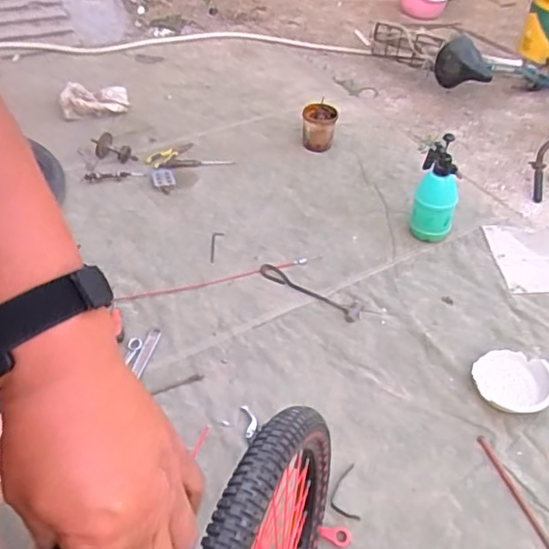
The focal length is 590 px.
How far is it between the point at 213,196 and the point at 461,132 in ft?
2.87

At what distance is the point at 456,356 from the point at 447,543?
0.43 metres

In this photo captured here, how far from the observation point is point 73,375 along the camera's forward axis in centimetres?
29.0

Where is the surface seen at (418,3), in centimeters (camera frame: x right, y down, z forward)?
(61.3, -115.7, 248.8)

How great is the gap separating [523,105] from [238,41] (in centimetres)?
120.6

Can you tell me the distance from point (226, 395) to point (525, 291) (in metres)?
0.82

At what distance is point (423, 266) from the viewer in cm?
157.8

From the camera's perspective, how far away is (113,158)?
196.0 cm

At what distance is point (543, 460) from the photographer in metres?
1.23

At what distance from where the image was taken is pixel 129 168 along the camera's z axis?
6.351 feet

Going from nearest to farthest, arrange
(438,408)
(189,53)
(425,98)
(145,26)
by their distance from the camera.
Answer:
(438,408) → (425,98) → (189,53) → (145,26)

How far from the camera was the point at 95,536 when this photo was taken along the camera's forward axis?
0.28m

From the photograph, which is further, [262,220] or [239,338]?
[262,220]

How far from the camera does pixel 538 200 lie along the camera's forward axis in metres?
1.76

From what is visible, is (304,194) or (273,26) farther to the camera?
(273,26)

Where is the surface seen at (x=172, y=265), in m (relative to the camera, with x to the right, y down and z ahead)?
(-0.282, -0.026, 1.633)

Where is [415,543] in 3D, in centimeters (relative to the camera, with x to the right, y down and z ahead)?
(26.5, 50.9, 111.5)

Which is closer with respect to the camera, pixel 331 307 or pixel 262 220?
pixel 331 307

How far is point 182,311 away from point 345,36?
1.52m

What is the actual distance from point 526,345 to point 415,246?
0.40m

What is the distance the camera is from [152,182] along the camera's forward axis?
1.88 meters

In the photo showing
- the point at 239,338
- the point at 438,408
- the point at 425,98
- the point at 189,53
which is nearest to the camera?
the point at 438,408

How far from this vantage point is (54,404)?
28.3 centimetres
